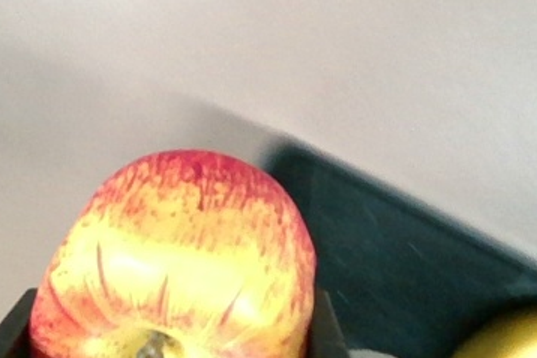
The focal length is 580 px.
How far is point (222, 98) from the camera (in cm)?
39.2
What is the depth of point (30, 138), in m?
0.413
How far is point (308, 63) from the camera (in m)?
0.382
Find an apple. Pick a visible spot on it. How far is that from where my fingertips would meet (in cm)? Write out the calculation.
Where the fingertips would meet: at (173, 333), depth ~ 16.4 cm
Apple: at (174, 310), depth ~ 11.5 cm
Ahead = object depth - fingertip depth = 11.5 - 16.4 = -4.9 cm
Right of the fingertips ~ 0.3 cm
Down from the fingertips ~ -2.3 cm
Straight-line distance = sqrt(ahead**2 + right**2 + down**2) = sqrt((-4.9)**2 + 0.3**2 + (-2.3)**2) = 5.4 cm
